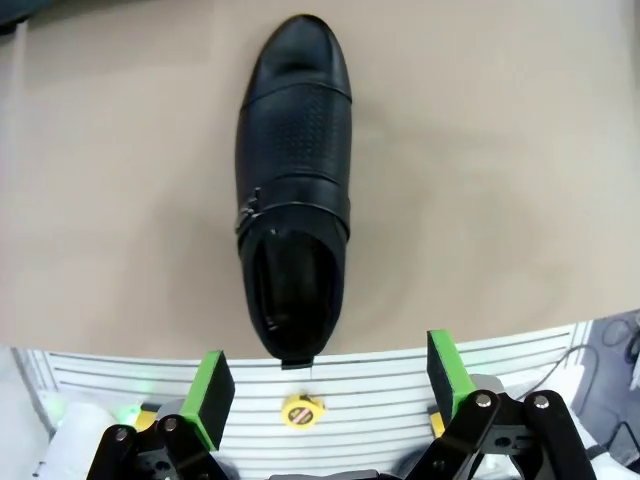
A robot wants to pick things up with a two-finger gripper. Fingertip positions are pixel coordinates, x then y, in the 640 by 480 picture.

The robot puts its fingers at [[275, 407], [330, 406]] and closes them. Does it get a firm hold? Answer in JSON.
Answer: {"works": true}

